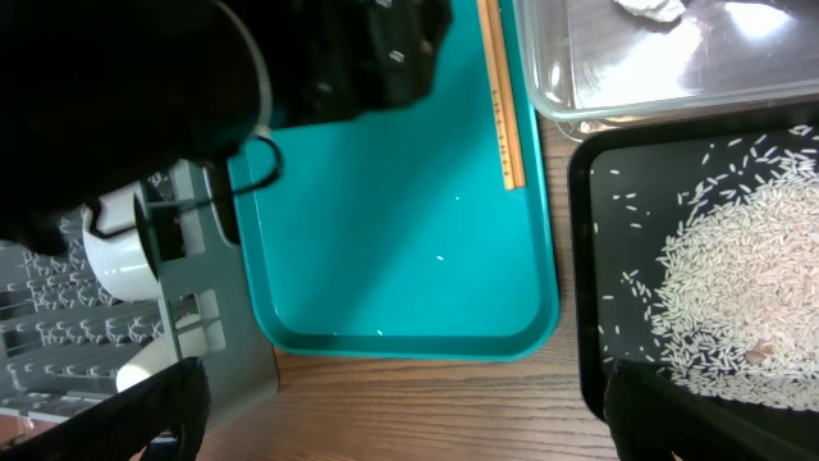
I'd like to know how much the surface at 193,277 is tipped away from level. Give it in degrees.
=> approx. 87 deg
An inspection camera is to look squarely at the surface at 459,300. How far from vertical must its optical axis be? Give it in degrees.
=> approx. 1 deg
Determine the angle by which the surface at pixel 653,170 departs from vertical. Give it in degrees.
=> approx. 88 deg
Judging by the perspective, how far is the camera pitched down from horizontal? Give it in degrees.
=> approx. 62 deg
